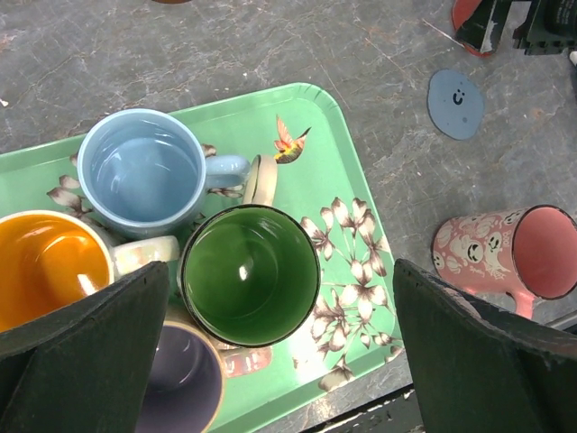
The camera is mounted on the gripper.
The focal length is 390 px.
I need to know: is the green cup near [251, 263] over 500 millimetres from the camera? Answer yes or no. No
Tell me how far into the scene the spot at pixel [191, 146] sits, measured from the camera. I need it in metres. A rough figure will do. 0.31 metres
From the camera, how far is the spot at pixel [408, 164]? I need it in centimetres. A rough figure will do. 46 centimetres
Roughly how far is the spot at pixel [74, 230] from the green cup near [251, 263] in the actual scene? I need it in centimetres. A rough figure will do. 16 centimetres
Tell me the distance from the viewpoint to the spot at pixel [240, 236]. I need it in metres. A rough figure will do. 0.37 metres
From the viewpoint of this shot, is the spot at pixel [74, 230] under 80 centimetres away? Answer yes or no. Yes
